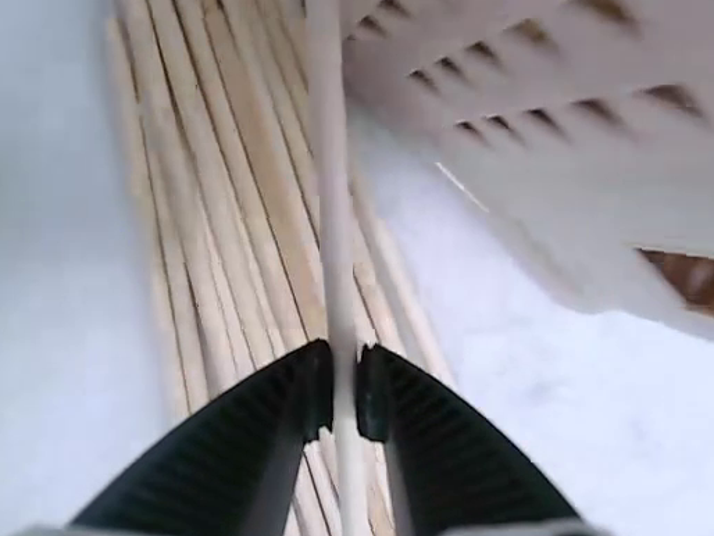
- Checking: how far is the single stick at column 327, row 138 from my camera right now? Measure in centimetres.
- 14 centimetres
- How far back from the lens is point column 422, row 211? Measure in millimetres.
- 188 millimetres
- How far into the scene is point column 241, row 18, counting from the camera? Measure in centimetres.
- 16 centimetres
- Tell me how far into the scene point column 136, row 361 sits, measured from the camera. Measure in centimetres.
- 17 centimetres
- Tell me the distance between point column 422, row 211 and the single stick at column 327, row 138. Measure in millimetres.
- 56 millimetres
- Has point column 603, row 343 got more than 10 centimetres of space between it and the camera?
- yes
